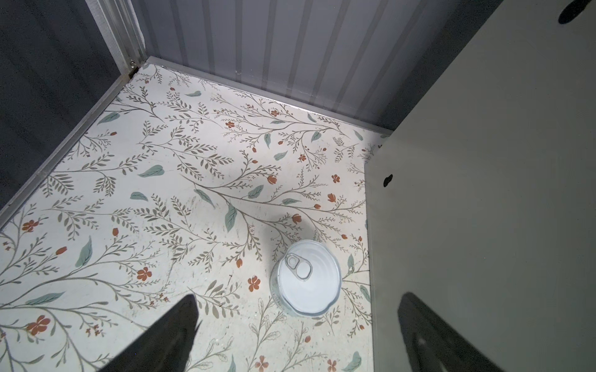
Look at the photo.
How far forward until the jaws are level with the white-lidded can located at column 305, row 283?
9.7 cm.
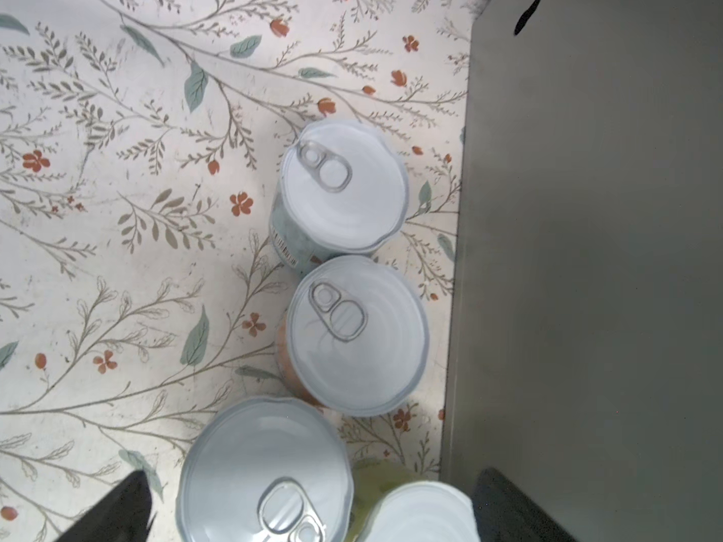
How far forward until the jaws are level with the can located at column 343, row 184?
13.2 cm.
